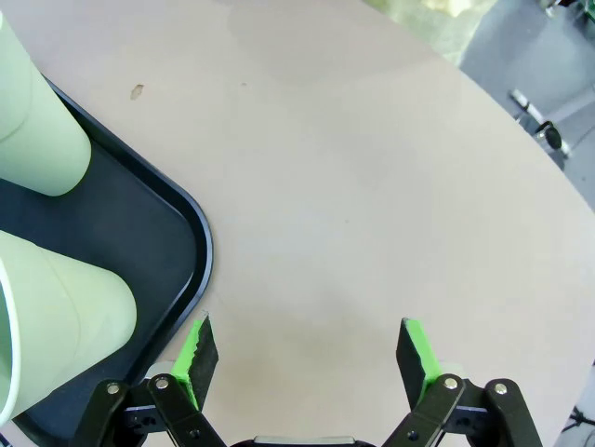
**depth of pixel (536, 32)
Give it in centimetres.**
131.4 centimetres

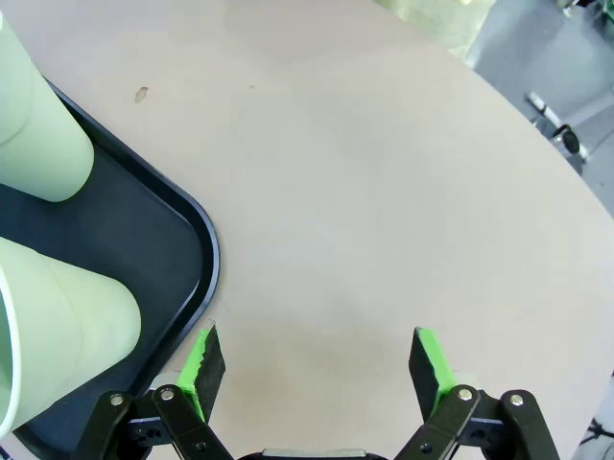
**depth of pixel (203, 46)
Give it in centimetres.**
27.4 centimetres

